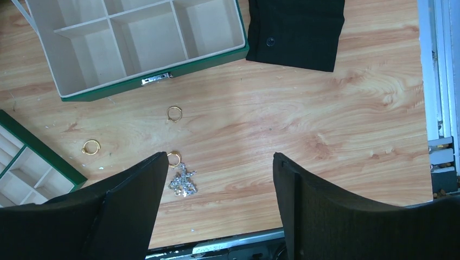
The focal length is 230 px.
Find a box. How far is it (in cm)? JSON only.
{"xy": [120, 44], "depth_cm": 29.8}
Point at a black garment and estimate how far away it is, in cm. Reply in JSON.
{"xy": [296, 25], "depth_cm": 31.3}
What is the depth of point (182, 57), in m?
0.317
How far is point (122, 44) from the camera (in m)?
0.303
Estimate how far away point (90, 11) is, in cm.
31.0
